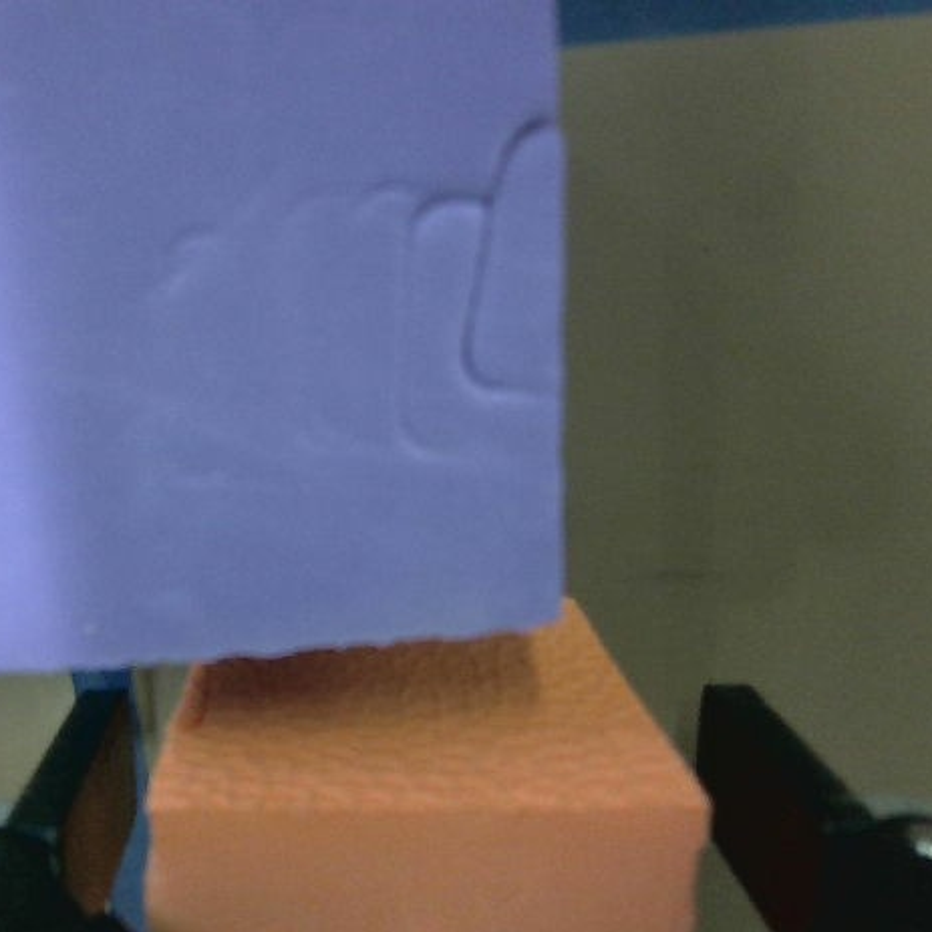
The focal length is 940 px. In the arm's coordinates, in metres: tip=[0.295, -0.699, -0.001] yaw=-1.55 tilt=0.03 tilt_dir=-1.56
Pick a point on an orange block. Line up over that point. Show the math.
Orange block: pixel (421, 804)
Going straight down, the gripper lands at: (414, 708)
Error right in the image ≈ -0.004 m
Error up in the image ≈ 0.018 m, after correcting for the viewing angle (in raw pixels, the point is below the landing spot)
Image right, in the arm's axes = (cos(yaw), sin(yaw)) = (cos(-1.55), sin(-1.55)) = (0.021, -1.000)
Image up, in the arm's axes = (-sin(yaw), cos(yaw)) = (1.000, 0.021)
Move = error right × image right + error up × image up = -0.004 × (0.021, -1.000) + 0.018 × (1.000, 0.021) = (0.018, 0.004) m
Goal = tip + move = (0.295, -0.699) + (0.018, 0.004) = (0.313, -0.695) m
Distance to move = √(0.018² + 0.004²) = 0.018 m
Lined up before the move (within 0.02 m)? 0.018 < 0.02, so yes
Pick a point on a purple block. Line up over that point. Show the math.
Purple block: pixel (230, 323)
Going straight down, the gripper lands at: (414, 708)
Error right in the image ≈ -0.021 m
Error up in the image ≈ 0.067 m
Image right, in the arm's axes = (cos(yaw), sin(yaw)) = (cos(-1.55), sin(-1.55)) = (0.021, -1.000)
Image up, in the arm's axes = (-sin(yaw), cos(yaw)) = (1.000, 0.021)
Move = error right × image right + error up × image up = -0.021 × (0.021, -1.000) + 0.067 × (1.000, 0.021) = (0.067, 0.022) m
Goal = tip + move = (0.295, -0.699) + (0.067, 0.022) = (0.362, -0.677) m
Distance to move = √(0.067² + 0.022²) = 0.071 m
Lined up before the move (within 0.02 m)? 0.071 ≥ 0.02, so no
